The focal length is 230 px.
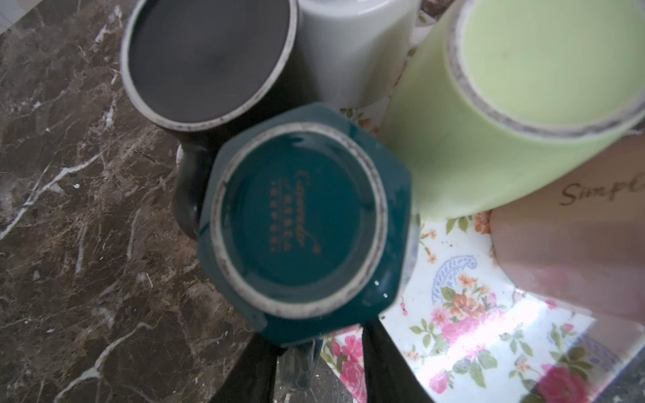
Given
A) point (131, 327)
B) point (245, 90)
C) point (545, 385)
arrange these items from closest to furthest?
point (245, 90) → point (545, 385) → point (131, 327)

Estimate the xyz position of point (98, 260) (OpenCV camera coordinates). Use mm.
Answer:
(-196, 50, 200)

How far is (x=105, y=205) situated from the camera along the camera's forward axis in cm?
20.6

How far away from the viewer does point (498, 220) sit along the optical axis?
0.472ft

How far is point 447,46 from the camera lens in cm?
6.8

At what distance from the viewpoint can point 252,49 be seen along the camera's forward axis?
8.7cm

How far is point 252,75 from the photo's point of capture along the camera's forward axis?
3.35 inches

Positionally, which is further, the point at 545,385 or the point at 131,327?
the point at 131,327

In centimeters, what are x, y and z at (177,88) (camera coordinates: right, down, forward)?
(-5.7, -4.2, 9.0)

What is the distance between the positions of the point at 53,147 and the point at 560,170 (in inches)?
14.90

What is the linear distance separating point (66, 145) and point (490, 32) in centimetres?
34.0

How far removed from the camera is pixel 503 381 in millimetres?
141

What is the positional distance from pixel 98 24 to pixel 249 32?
0.280m

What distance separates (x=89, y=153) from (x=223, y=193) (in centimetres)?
25.3

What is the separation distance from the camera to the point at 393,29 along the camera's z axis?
0.117 metres

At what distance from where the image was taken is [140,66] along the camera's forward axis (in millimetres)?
95

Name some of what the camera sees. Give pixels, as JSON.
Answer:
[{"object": "teal mug", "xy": [300, 223]}]

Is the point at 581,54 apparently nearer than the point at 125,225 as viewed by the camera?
Yes
